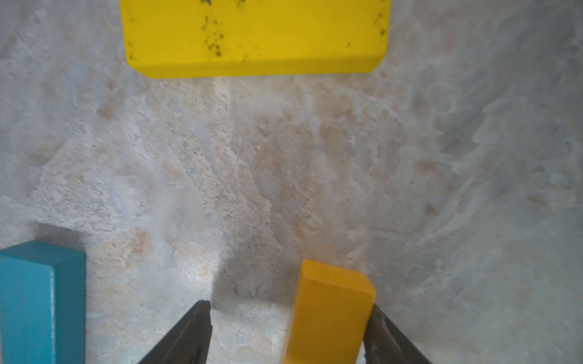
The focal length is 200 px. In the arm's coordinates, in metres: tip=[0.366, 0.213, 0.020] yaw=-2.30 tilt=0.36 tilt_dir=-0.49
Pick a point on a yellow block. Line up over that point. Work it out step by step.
Yellow block: at (187, 38)
Where the gripper would land: (284, 303)
Gap right in the picture ~ -0.035 m
Gap up in the picture ~ 0.103 m
Picture right, in the arm's axes = (cos(yaw), sin(yaw)) = (cos(-2.30), sin(-2.30)) = (-0.666, -0.746)
Picture up, in the arm's axes = (-sin(yaw), cos(yaw)) = (0.746, -0.666)
Move = gap right * picture right + gap up * picture up = -0.035 * (-0.666, -0.746) + 0.103 * (0.746, -0.666) = (0.100, -0.042) m
Target = tip + move = (0.366, 0.213) + (0.100, -0.042) = (0.466, 0.171) m
Distance to move = sqrt(0.100**2 + (-0.042)**2) = 0.108 m
Lined up before moving (within 0.02 m)? 0.108 >= 0.02, so no
